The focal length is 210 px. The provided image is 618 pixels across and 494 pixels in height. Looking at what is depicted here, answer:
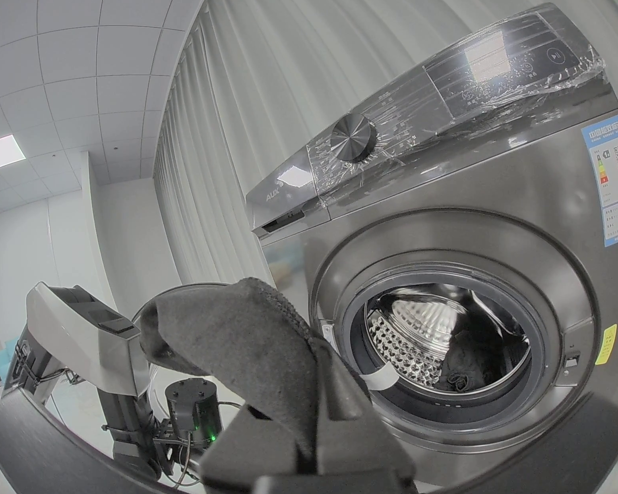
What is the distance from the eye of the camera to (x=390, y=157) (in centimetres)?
20.4

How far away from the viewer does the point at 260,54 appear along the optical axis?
2.644 feet

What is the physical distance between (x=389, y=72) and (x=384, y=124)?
1.857 feet

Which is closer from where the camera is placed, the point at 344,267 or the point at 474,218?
the point at 474,218

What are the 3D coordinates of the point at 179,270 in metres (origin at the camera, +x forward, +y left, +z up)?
(3.358, 2.328, -0.457)

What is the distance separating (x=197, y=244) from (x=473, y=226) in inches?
94.24

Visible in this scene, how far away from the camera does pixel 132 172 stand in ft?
10.34

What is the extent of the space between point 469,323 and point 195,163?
2.16m

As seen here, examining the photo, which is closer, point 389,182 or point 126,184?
point 389,182

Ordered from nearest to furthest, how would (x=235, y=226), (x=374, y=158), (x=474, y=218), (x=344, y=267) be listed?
(x=474, y=218)
(x=374, y=158)
(x=344, y=267)
(x=235, y=226)

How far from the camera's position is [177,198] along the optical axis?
2.43 meters

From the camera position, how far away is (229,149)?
1181mm

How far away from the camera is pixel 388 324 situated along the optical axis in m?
0.62

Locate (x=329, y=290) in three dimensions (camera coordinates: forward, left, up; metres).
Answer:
(0.360, -0.036, -0.077)

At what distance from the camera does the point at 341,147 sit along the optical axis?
23.5 cm

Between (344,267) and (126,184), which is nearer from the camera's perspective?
(344,267)

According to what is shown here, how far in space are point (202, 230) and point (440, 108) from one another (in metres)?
2.07

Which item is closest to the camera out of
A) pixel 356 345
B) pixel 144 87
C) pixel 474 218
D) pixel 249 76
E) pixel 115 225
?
pixel 474 218

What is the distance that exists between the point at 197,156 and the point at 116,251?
2809mm

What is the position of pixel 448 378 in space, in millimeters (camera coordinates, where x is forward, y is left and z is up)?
(392, -329, -316)

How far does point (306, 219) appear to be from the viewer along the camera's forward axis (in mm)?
331

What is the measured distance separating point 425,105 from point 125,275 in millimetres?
4251

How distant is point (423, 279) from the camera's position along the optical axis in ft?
0.77
